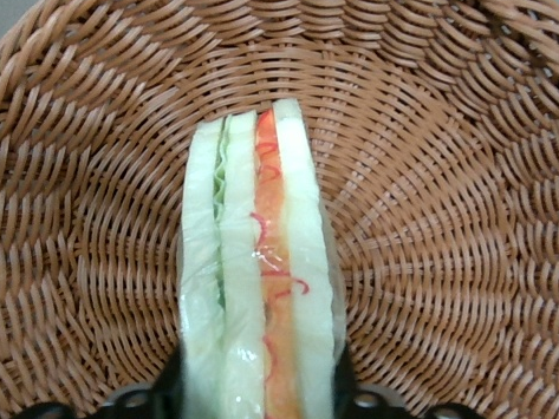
- Farther one, the basket at (486, 222) or the sandwich at (255, 303)?
- The basket.
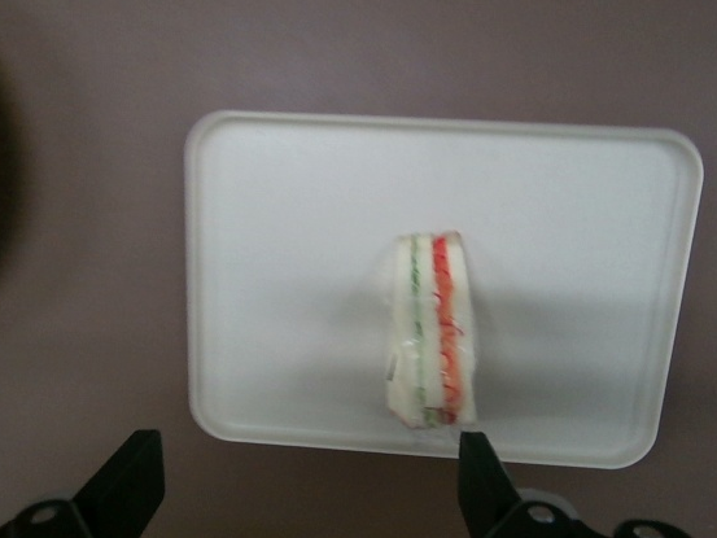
- Farther one, the tray at (285, 245) or the point at (460, 389)?
- The tray at (285, 245).
